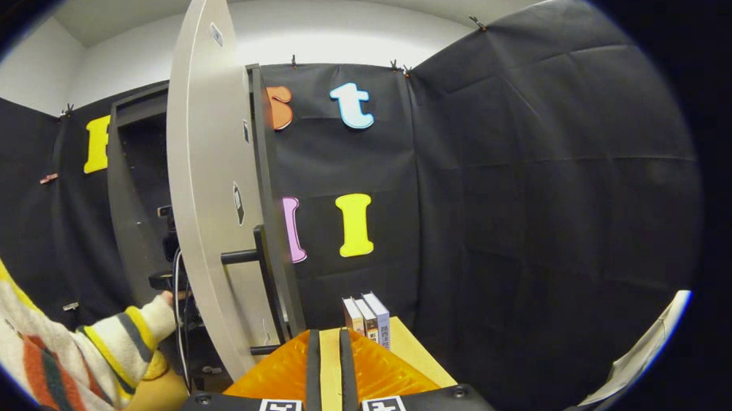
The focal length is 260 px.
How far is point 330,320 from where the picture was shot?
1.046m

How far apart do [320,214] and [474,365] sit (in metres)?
1.036

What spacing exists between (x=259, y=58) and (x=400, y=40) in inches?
34.42

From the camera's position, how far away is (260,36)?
3.279 feet

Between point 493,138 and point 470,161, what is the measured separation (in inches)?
5.94

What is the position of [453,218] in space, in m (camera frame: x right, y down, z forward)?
(0.369, 0.058, 1.025)

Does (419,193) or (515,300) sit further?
(419,193)

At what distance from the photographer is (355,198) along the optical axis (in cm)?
108.0

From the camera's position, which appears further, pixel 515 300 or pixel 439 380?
pixel 515 300

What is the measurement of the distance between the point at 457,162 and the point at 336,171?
50.3cm

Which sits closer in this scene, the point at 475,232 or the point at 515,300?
the point at 515,300

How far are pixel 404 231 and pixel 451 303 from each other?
0.439 m

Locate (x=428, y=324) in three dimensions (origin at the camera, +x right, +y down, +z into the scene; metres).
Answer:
(0.343, 0.671, 1.141)

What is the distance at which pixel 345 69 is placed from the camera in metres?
1.088

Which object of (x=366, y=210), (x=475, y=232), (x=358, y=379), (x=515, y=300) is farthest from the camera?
(x=366, y=210)

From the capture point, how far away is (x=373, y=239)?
3.637ft

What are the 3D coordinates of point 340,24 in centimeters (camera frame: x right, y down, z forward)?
(-8.9, -124.1, 116.6)

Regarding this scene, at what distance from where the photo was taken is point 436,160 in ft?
3.569

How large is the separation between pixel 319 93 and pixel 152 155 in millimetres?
764

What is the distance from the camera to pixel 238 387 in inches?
2.49

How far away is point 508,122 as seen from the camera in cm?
71.8

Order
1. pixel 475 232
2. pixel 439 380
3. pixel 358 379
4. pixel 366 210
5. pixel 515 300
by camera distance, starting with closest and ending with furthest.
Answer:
pixel 358 379, pixel 439 380, pixel 515 300, pixel 475 232, pixel 366 210

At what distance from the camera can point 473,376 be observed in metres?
0.832
